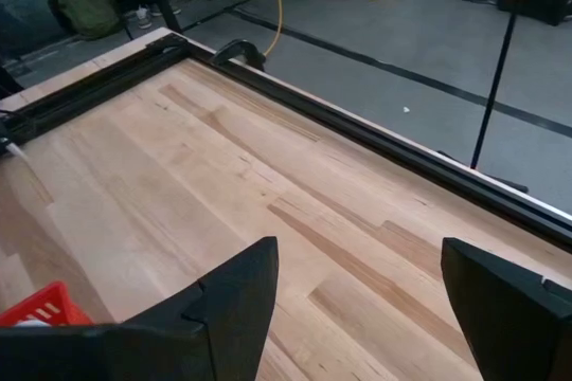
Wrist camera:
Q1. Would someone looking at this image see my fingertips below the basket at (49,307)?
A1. No

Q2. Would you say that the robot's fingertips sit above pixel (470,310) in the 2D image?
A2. Yes

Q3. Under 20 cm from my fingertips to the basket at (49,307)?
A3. No

